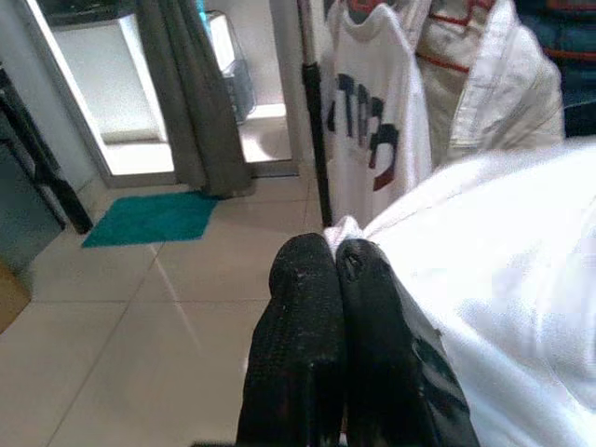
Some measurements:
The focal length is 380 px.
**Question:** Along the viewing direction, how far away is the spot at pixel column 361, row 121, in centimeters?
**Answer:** around 56.8 cm

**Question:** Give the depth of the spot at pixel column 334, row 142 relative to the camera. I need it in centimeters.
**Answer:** around 67.9 cm

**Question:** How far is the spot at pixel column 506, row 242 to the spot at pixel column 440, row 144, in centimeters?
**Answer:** around 45.9 cm

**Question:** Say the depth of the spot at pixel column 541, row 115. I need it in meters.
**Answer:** around 0.450 m

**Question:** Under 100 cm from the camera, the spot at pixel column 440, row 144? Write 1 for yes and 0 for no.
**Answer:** 1

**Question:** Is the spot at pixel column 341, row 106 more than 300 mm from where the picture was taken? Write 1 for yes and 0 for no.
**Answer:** 1

